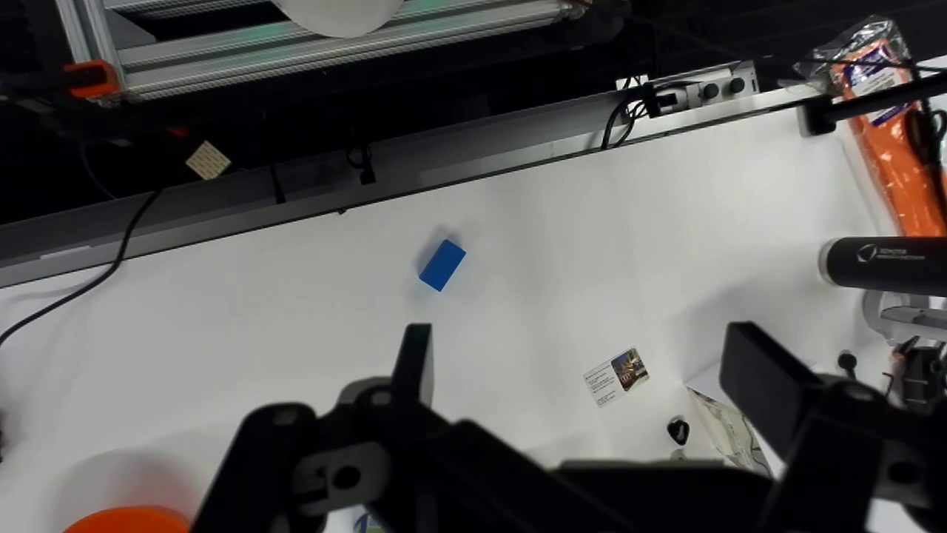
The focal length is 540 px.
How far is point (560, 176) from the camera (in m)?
0.712
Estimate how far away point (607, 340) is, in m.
0.741
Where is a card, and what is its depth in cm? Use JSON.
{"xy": [619, 374], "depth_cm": 74.8}
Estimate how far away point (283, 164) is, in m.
0.986
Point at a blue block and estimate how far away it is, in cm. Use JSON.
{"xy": [442, 265], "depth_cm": 68.3}
